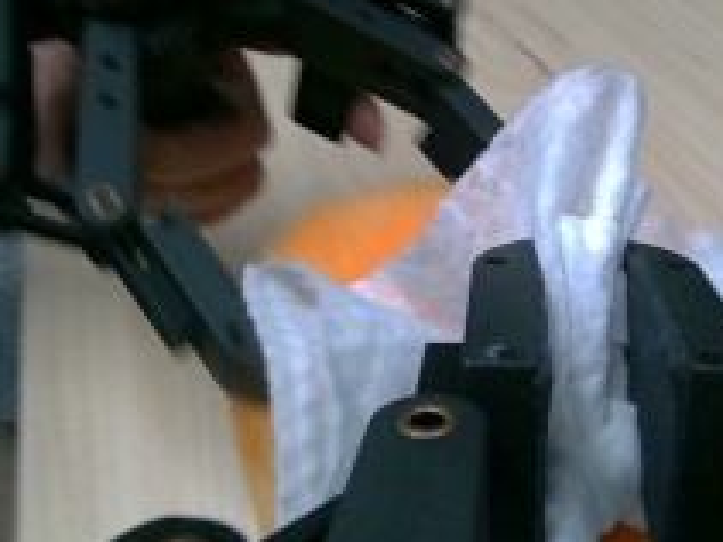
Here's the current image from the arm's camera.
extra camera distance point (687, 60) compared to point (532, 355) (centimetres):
31
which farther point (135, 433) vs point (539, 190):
point (135, 433)
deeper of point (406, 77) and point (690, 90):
point (690, 90)
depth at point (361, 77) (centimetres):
20
